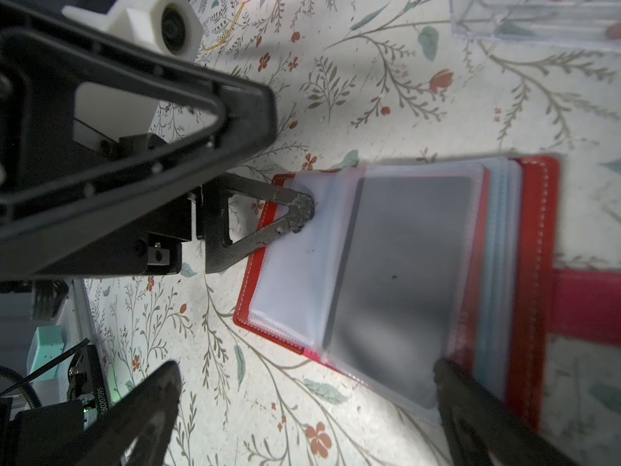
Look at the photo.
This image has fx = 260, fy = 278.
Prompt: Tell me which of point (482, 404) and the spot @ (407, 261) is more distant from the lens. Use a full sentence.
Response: Between the spot @ (407, 261) and point (482, 404), the one that lies farther from the camera is the spot @ (407, 261).

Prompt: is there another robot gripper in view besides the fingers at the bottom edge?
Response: yes, a black one on the left

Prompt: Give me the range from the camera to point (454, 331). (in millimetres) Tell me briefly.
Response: Point (454, 331) is at a depth of 102 mm.

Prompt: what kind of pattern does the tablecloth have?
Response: it has a floral print with leafy vines and small orange-red flowers.

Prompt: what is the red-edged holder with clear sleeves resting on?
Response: it's lying on the light cloth-like surface.

